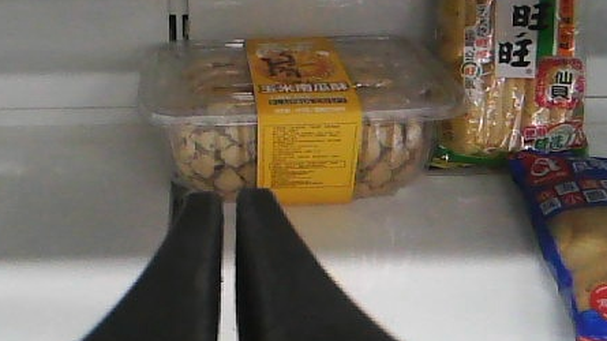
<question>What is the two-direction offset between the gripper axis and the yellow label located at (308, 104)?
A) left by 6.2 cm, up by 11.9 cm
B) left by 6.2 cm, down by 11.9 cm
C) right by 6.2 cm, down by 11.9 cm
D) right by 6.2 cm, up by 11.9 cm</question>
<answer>C</answer>
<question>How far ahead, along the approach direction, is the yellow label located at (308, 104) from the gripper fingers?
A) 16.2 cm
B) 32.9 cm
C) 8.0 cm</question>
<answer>B</answer>
